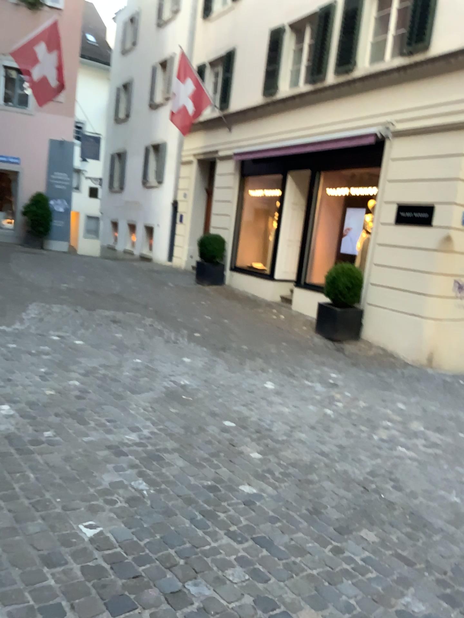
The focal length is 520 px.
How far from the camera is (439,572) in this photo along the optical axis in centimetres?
248

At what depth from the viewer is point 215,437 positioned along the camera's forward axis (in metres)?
3.68

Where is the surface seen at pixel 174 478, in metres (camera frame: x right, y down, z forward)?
(-0.32, 0.98, 2.88)

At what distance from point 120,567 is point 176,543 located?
0.30m

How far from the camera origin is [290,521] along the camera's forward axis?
2646 millimetres

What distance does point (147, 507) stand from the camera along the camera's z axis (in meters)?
2.50

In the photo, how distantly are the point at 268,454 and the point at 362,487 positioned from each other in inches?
25.6

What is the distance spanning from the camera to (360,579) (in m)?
2.28

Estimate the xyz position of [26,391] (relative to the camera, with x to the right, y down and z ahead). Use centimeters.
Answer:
(-149, 65, 378)

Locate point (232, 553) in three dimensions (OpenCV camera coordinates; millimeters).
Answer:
(4, 1095, 2262)

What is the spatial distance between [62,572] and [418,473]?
8.84 ft

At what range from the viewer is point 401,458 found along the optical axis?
397 centimetres

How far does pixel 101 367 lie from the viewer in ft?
15.8

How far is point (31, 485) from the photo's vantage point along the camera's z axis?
2484 millimetres

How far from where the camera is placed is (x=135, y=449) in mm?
3164

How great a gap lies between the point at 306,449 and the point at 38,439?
73.5 inches
